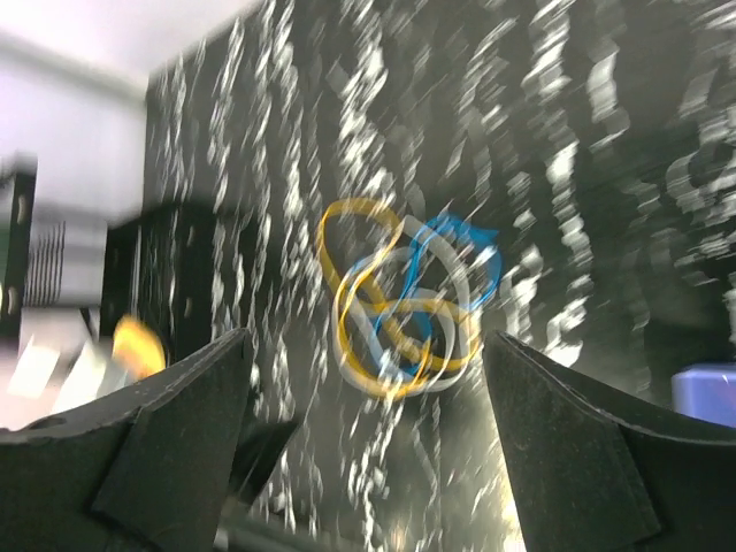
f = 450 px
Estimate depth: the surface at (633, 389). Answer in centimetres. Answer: 32.5cm.
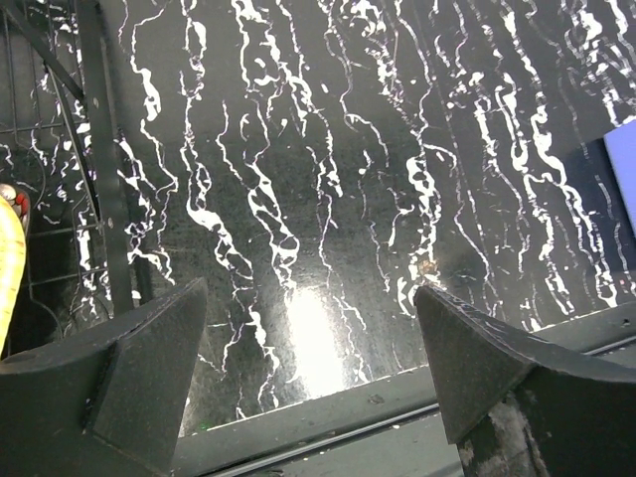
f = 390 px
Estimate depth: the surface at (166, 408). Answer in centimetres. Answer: 10.8cm.
